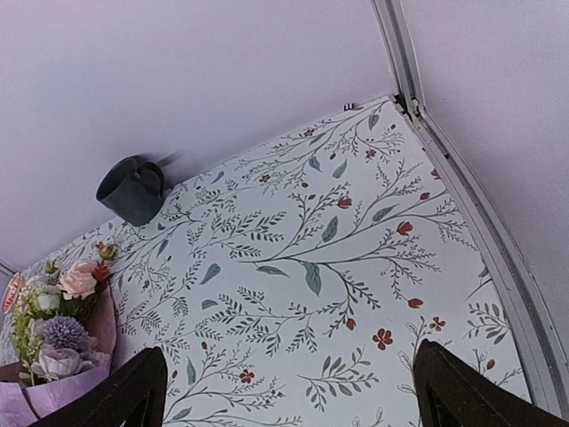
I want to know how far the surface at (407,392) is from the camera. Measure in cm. 18.6 cm
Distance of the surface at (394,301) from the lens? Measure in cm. 23.6 cm
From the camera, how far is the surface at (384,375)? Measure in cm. 20.2 cm
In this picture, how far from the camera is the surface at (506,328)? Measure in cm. 17.7 cm
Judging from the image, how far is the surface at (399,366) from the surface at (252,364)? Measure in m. 0.131 m
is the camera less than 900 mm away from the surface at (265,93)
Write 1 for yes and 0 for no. 1
